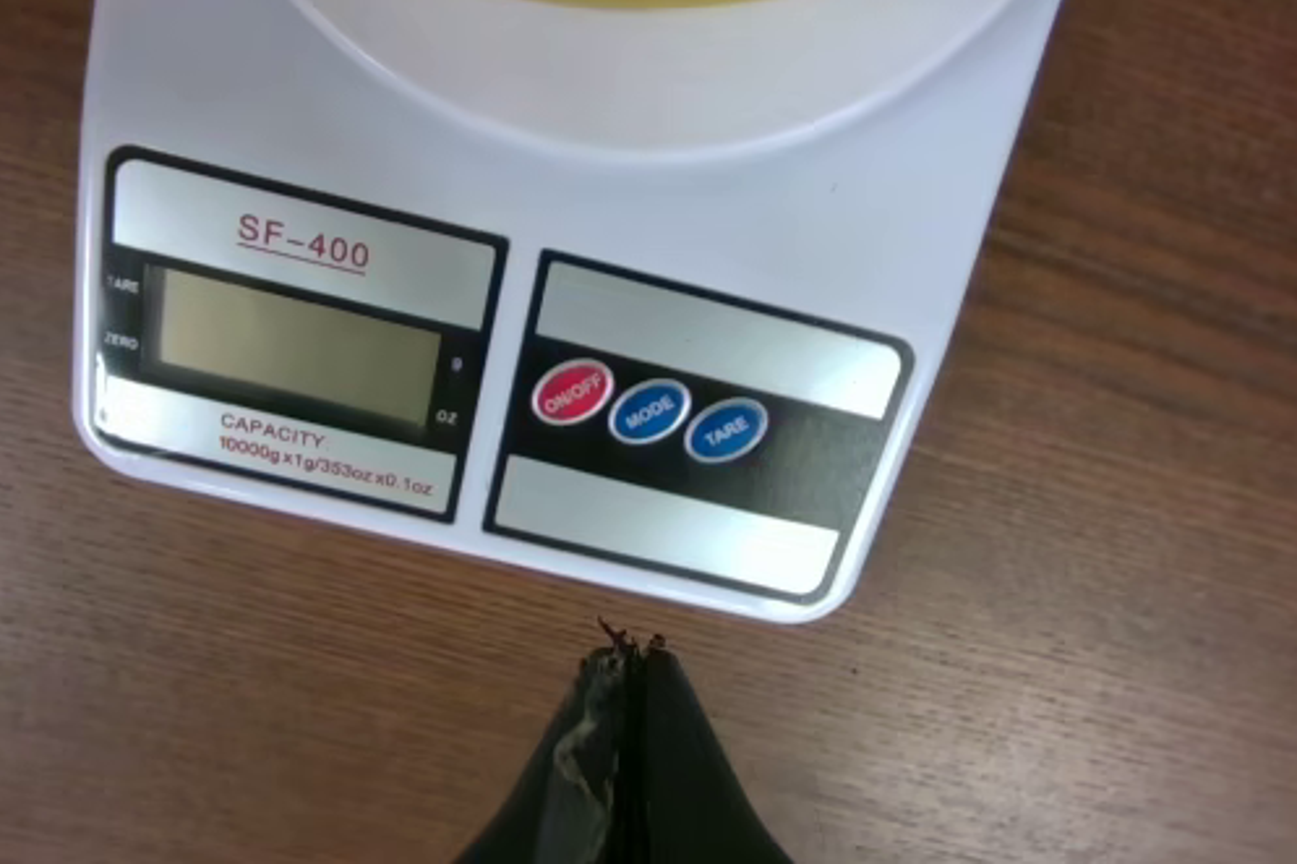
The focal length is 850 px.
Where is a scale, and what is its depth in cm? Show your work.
Position in the image: (528, 251)
Edges: (79, 272), (969, 272)
Size in the image = 969 - 79 = 890 px
Real size ≈ 15.6 cm
Depth = focal length · real size / size in the image = 850 · 15.6 / 890 = 14.9 cm
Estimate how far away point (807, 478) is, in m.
0.159
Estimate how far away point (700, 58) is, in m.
0.126
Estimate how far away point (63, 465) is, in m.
0.174
